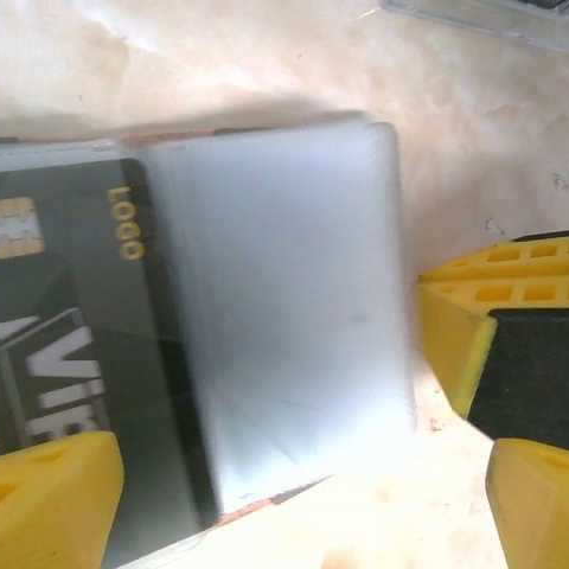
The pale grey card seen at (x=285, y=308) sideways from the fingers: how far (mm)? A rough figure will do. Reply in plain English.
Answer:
It comes to 6 mm to the left.
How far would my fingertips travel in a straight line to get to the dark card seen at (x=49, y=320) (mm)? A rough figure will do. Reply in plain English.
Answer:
The gap is 60 mm.
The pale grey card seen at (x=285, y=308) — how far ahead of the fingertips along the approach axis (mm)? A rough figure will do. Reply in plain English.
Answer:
41 mm or so.
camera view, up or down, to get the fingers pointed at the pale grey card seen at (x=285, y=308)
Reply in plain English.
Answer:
It has to go up to point at the pale grey card seen at (x=285, y=308).
